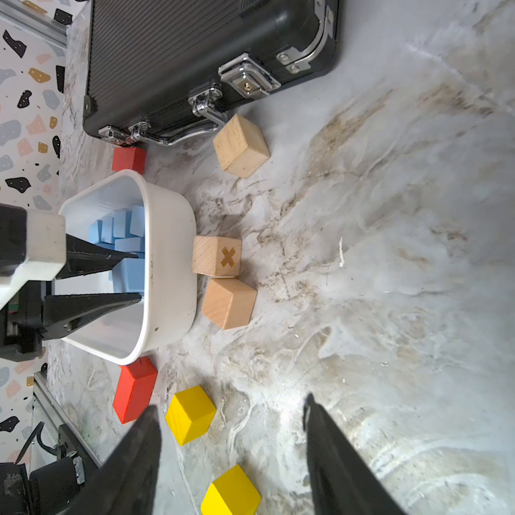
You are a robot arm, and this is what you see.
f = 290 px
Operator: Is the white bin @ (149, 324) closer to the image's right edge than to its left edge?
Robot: no
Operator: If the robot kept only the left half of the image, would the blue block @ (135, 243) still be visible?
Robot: yes
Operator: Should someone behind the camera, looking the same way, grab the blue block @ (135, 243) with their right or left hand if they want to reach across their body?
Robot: right
